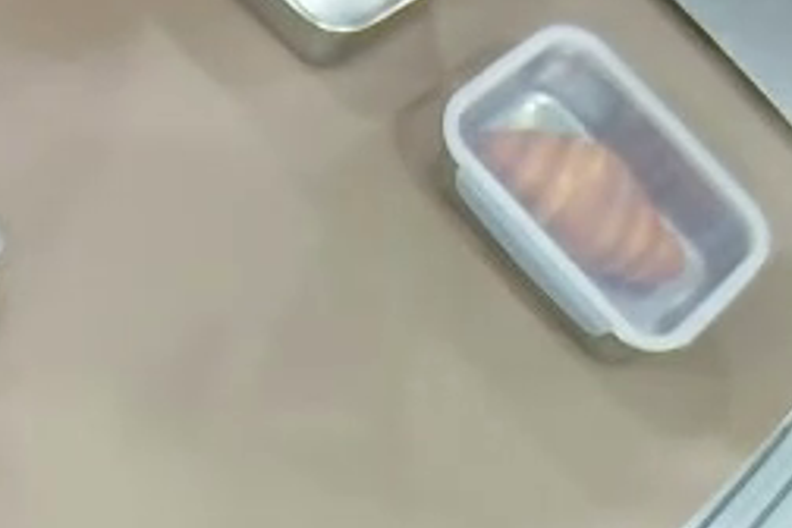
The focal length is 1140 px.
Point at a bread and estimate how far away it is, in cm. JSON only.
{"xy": [586, 196], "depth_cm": 66.1}
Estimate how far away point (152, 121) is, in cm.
65.5
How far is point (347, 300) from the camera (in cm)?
64.5
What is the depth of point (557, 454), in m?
0.640
